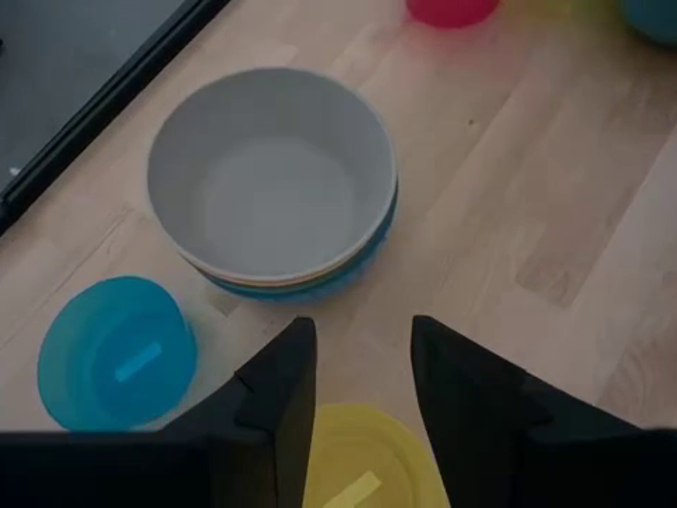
Query: Can you tell how far the yellow bowl at (356, 455) is from the camera? A rough figure will do.
Result: around 320mm
Query: I want to know how far the point at (676, 251) is from the camera. A rough figure will do.
Result: around 347mm
Query: Need to know the nearer one: the point at (184, 425) or the point at (153, 177).
Result: the point at (184, 425)
Query: Which would the camera see as farther away: the point at (284, 33) or the point at (402, 329)?
Result: the point at (284, 33)
Query: When you look at this photo, can you tell me which of the two, the point at (239, 265) or the point at (583, 58), is positioned farther away from the camera that took it?
Result: the point at (583, 58)
